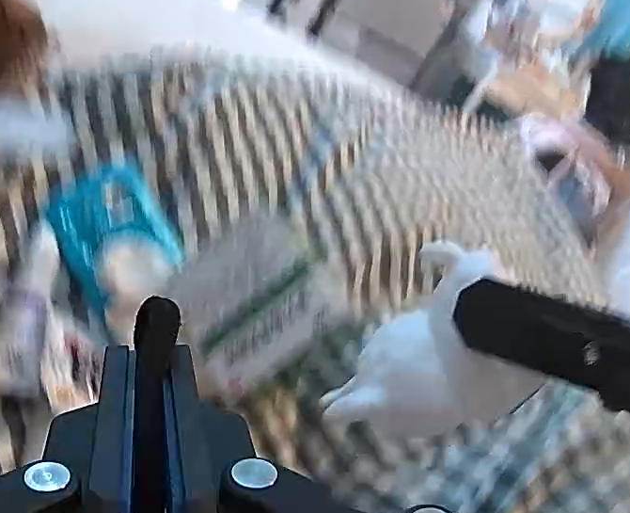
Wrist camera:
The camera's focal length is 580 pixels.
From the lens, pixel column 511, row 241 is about 50.1 centimeters away.
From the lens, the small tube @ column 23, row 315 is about 28.0 centimeters away.
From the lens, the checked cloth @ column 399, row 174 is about 46.3 centimeters away.
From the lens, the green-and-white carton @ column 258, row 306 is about 29.5 centimeters away.
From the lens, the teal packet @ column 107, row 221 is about 33.8 centimeters away.
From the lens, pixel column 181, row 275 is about 31.6 centimeters away.
